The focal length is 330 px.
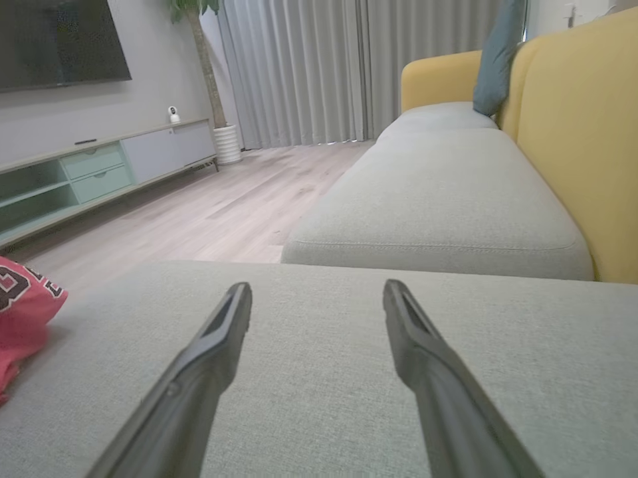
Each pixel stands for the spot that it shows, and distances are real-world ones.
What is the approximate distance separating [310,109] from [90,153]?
2.415m

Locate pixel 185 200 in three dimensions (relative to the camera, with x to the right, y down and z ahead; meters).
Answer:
(-1.011, -0.291, 2.475)

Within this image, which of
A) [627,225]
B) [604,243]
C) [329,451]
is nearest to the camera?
[329,451]

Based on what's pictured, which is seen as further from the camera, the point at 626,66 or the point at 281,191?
the point at 281,191

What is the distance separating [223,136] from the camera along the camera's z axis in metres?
3.430

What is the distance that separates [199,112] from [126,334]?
3.576 meters

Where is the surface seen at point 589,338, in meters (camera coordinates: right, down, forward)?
(0.236, 0.086, 0.277)

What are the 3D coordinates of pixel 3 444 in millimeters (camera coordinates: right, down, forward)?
(-286, 185, 262)

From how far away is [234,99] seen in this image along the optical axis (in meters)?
4.093

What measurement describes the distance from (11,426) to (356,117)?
3.814m

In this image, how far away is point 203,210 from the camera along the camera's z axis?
2.149 m

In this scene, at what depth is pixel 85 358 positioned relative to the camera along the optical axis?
1.158ft

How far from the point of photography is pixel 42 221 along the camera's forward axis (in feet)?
6.001

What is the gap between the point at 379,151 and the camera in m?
1.259

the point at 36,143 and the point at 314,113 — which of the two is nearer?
the point at 36,143

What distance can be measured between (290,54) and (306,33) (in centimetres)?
26.3

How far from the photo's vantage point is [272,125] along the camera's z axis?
13.410 feet

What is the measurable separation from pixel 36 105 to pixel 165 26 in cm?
151.6

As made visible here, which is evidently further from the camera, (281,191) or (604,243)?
(281,191)

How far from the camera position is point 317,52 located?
3586 mm

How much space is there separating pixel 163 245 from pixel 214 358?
1789 mm

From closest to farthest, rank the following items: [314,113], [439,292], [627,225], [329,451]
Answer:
[329,451]
[439,292]
[627,225]
[314,113]

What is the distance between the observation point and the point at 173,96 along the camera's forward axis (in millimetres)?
3177
